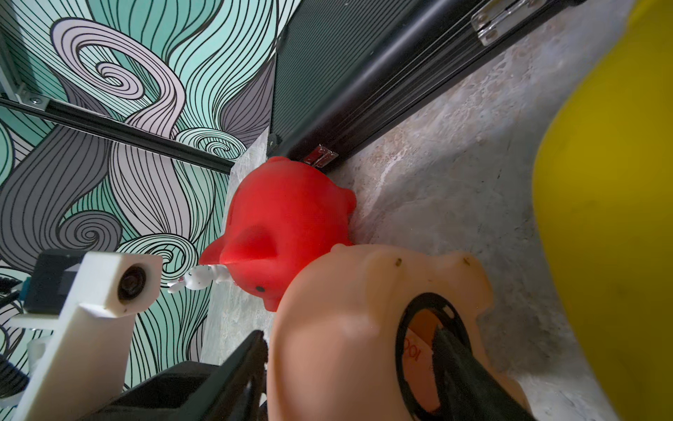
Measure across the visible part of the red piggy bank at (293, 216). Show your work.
Real size ~ 10.6 cm
Edge pixels: (244, 290), (323, 174)
Size in pixels = sqrt((323 - 244)**2 + (290 - 174)**2) = 140 px
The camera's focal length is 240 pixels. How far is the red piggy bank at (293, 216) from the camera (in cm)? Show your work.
Distance from the camera = focal length * real size / size in pixels = 240 * 10.6 / 140 = 18.2 cm
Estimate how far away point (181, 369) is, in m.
0.152
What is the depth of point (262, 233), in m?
0.167
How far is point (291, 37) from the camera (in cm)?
29.7
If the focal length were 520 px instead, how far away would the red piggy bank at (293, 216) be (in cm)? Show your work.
Distance from the camera = focal length * real size / size in pixels = 520 * 10.6 / 140 = 39.4 cm
